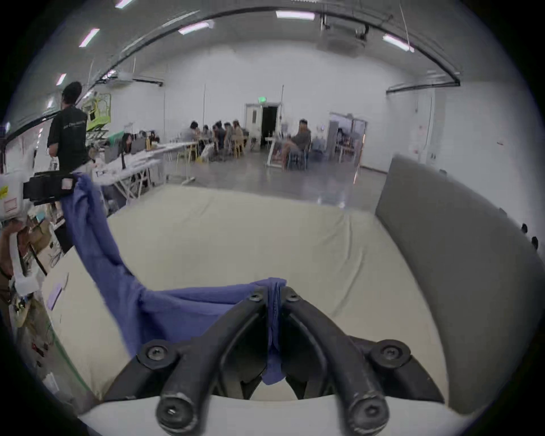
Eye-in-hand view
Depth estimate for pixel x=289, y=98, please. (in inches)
207.0
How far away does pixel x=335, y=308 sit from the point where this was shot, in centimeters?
48.1
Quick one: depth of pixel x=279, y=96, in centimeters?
526.7
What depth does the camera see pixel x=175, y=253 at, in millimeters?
635
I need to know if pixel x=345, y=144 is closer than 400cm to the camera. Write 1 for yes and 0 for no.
0
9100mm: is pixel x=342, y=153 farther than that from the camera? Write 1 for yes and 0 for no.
0
